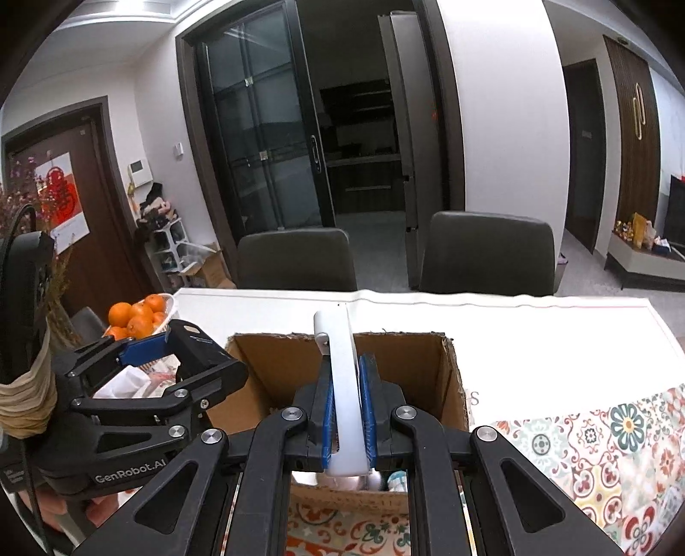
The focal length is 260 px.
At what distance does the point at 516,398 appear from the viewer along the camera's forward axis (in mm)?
301

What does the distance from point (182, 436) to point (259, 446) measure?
4.4 centimetres

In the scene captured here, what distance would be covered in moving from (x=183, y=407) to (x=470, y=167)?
131.8 centimetres

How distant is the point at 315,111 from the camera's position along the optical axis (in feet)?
3.779

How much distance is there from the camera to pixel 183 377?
0.143 metres

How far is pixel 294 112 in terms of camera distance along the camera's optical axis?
117.8 centimetres

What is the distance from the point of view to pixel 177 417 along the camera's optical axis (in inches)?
3.52

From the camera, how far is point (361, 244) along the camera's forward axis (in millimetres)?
2530

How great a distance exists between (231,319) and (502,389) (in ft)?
1.870

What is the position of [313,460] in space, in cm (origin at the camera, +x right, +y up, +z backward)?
(-0.9, -4.8, -6.5)

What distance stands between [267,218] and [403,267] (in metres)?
1.090

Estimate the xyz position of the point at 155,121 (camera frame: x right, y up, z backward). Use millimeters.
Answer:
(-1369, 1242, -1203)

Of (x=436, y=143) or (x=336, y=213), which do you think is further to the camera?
(x=336, y=213)

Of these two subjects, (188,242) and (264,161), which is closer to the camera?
(264,161)

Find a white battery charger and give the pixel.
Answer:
(338, 342)

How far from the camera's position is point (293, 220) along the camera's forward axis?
158.7 centimetres

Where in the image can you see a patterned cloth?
(600, 449)

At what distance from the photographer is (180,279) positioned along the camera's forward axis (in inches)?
65.70

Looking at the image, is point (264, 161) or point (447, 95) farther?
point (264, 161)
